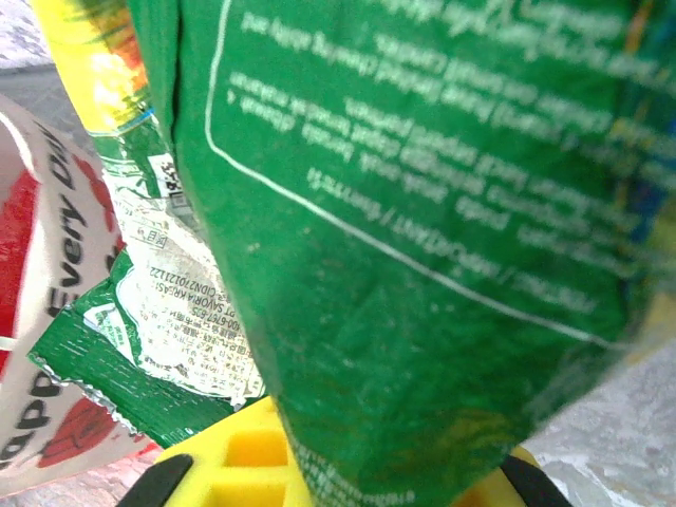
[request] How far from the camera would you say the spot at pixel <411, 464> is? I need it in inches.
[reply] ~2.0 inches
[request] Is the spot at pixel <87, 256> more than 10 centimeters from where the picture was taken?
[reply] Yes
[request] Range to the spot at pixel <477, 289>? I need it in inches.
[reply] ~1.8 inches
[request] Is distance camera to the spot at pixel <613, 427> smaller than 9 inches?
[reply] No
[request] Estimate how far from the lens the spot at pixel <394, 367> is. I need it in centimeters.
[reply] ~5.0 centimeters
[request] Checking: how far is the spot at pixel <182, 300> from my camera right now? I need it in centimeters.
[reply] ~9.5 centimeters
